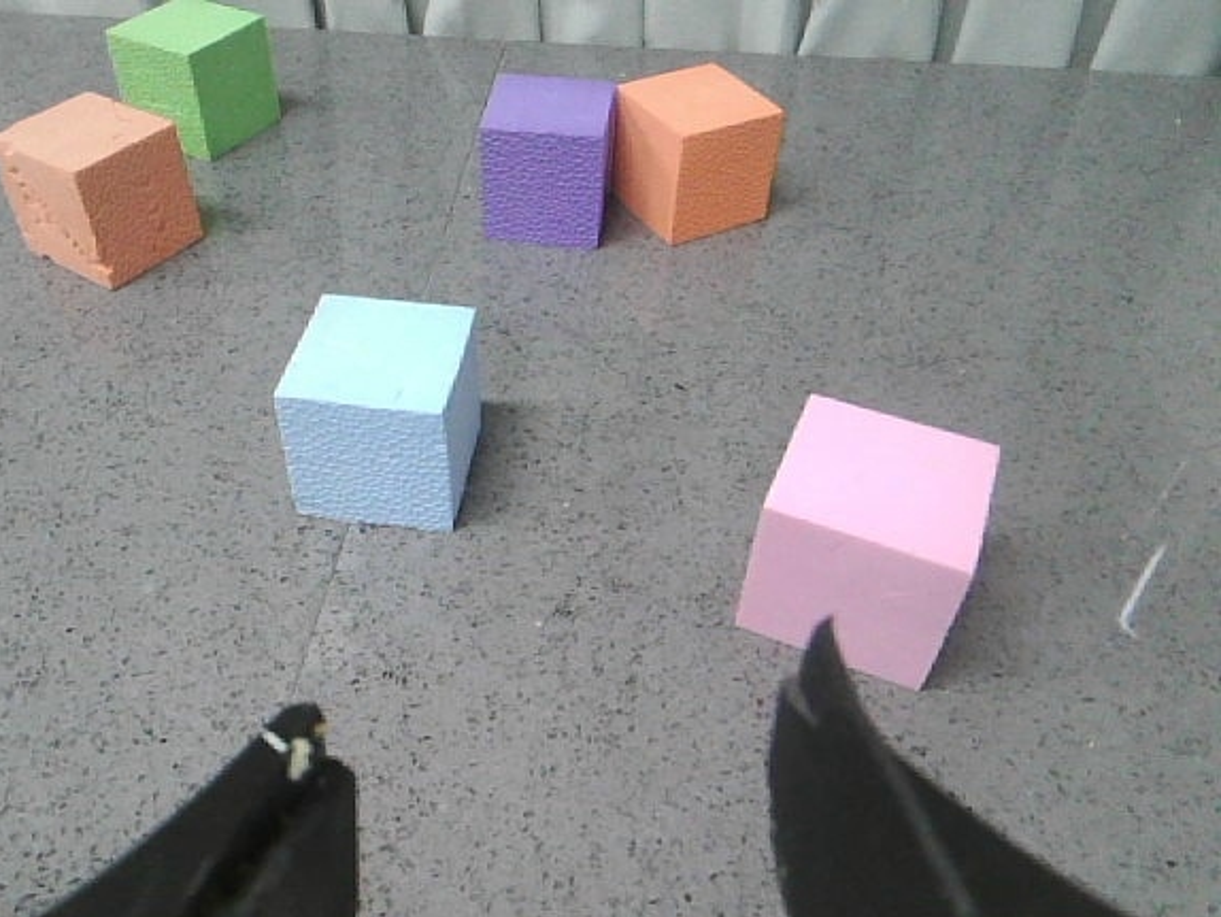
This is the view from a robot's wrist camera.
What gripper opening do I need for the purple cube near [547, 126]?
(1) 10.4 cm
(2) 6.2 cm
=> (2) 6.2 cm
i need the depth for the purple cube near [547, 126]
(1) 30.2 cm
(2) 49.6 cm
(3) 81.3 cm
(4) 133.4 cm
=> (2) 49.6 cm
